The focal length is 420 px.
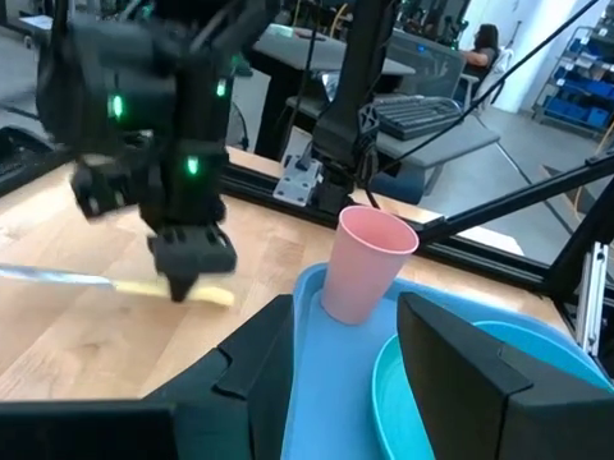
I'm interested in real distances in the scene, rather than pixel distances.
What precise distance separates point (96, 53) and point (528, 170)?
4452 millimetres

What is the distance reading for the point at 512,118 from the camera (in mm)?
5294

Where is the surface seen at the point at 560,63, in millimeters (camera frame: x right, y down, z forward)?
(2975, -1956, 4851)

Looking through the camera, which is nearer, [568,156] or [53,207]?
[53,207]

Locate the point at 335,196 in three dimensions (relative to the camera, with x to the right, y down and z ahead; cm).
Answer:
(4.2, -5.0, 61.6)

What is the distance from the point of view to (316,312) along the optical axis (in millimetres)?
450

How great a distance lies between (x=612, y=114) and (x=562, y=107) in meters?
0.509

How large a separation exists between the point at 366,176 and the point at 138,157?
0.355m

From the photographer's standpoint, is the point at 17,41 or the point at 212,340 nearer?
the point at 212,340

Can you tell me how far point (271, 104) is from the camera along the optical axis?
102.1cm

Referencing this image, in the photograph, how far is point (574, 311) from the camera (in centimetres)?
59.1

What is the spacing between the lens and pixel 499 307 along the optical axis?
22.10 inches

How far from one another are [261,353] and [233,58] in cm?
26.4

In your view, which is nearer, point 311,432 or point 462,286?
point 311,432

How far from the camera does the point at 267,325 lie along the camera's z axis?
8.5 cm

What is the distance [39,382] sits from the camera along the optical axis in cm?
30.0

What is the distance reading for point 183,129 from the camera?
0.301m

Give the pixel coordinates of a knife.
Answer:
(83, 277)
